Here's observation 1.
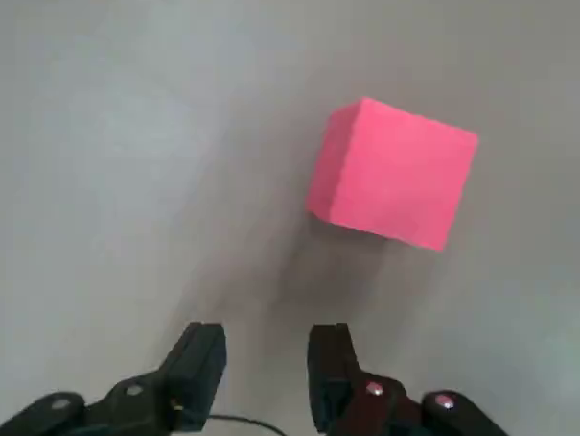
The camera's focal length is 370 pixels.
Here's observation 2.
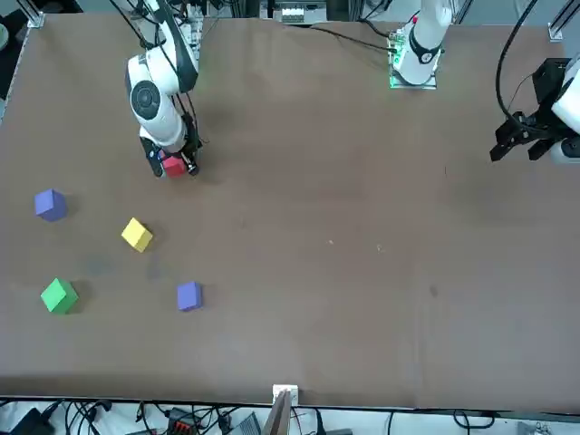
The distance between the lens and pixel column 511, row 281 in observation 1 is 263 mm.
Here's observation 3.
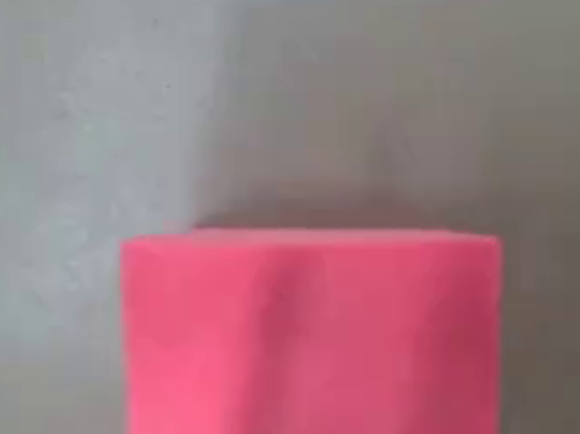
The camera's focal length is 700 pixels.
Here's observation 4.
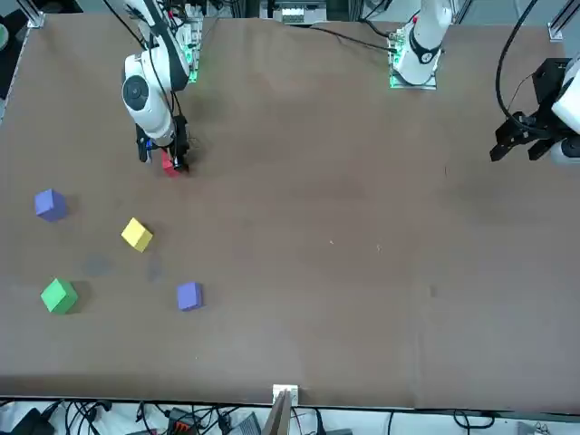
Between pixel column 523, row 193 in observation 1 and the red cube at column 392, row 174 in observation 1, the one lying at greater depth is pixel column 523, row 193 in observation 1.
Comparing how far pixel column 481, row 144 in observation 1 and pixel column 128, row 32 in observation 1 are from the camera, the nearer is pixel column 128, row 32 in observation 1.
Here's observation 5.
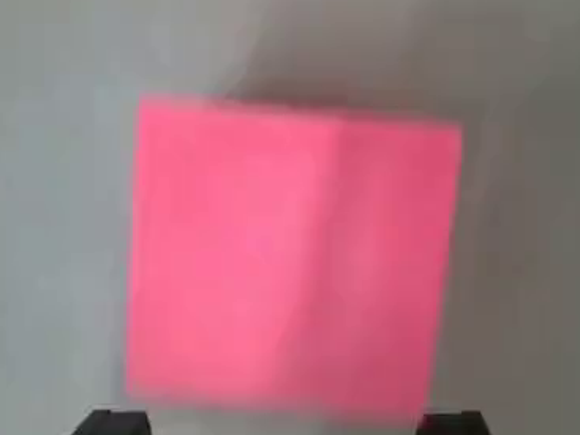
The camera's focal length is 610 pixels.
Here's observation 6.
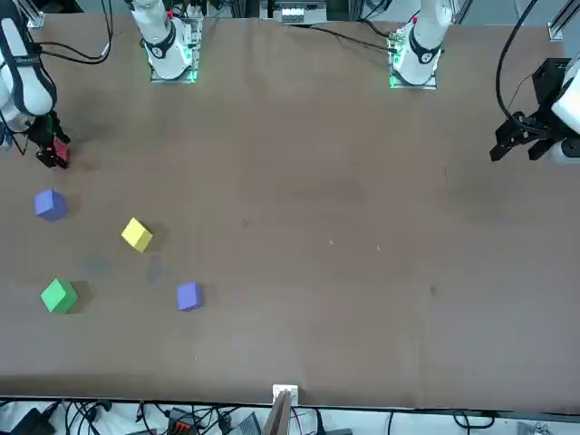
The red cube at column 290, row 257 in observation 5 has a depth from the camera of 117 mm.
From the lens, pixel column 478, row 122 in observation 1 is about 240 mm away.
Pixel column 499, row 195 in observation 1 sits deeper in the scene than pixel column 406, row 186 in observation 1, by 76 mm.
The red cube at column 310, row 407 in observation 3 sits 102 mm from the camera.
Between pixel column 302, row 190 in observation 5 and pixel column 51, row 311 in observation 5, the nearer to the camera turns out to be pixel column 302, row 190 in observation 5.
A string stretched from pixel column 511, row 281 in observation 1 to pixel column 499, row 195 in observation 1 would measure 64 mm.
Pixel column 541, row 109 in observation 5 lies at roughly 169 mm from the camera.
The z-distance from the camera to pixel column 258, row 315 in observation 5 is 119 mm.
